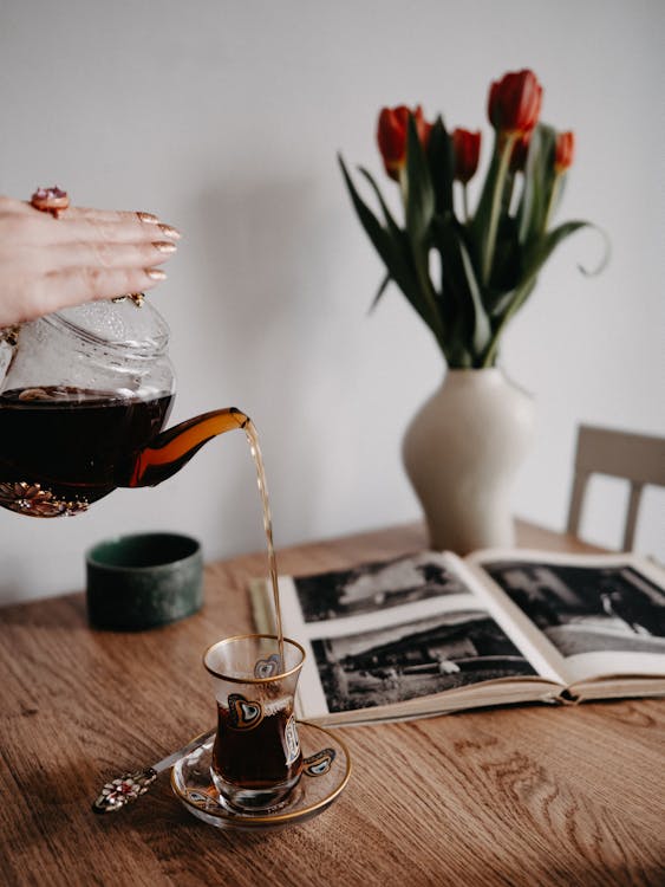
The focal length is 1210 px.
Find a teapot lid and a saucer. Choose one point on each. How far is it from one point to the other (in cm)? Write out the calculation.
Teapot lid: pixel (117, 325), depth ≈ 68.1 cm
Saucer: pixel (297, 803), depth ≈ 66.3 cm
Offset across the image ≈ 28.2 cm
Depth offset = 68.1 - 66.3 = 1.8 cm
Total distance = √(offset across the image² + depth offset²) = √(28.2² + 1.8²) = 28.3 cm
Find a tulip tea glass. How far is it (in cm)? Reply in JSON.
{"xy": [255, 719], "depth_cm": 66.1}
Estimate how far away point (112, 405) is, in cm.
66.7
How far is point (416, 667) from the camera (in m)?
0.796
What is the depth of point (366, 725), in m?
0.755
